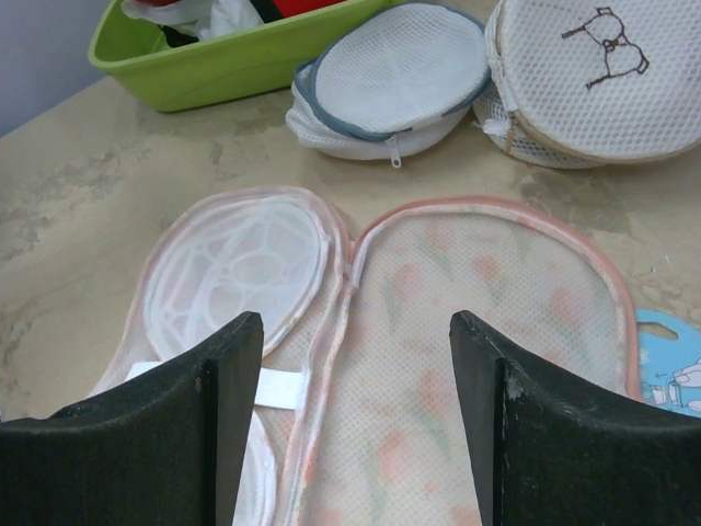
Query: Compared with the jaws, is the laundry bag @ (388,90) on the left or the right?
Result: Right
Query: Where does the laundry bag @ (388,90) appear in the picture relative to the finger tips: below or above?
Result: Above
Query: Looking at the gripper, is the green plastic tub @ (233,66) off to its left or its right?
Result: Left
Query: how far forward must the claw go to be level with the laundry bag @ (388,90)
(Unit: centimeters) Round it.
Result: 29cm
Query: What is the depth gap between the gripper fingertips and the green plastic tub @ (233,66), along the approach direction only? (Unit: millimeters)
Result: 368mm
